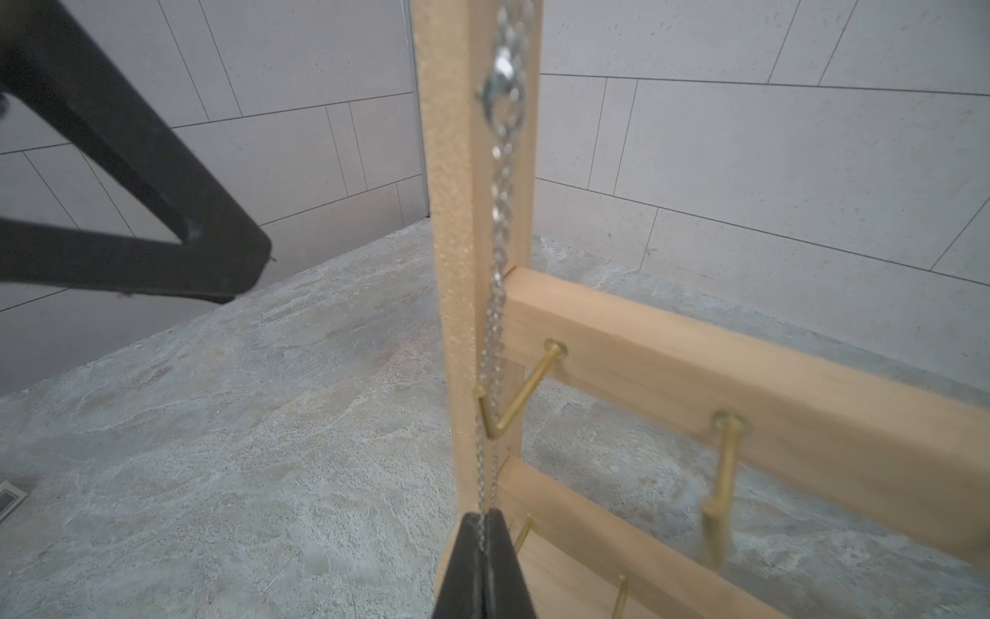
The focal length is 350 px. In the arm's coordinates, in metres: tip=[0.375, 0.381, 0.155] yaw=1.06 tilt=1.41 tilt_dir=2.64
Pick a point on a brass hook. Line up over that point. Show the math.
Brass hook: pixel (555, 346)
Spot straight below the gripper: below the image
Offset right in the image ~ 0.020 m
Offset up in the image ~ 0.022 m
Image right, in the arm's axes = (cos(yaw), sin(yaw)) = (cos(1.06), sin(1.06)) = (0.489, 0.872)
Image up, in the arm's axes = (-sin(yaw), cos(yaw)) = (-0.872, 0.489)
Move = offset right * image right + offset up * image up = 0.020 * (0.489, 0.872) + 0.022 * (-0.872, 0.489) = (-0.009, 0.028) m
Goal = tip + move = (0.375, 0.381) + (-0.009, 0.028) = (0.366, 0.409) m
Length of the move = sqrt((-0.009)**2 + 0.028**2) = 0.029 m
Lined up already (within 0.02 m)? 0.029 >= 0.02, so no
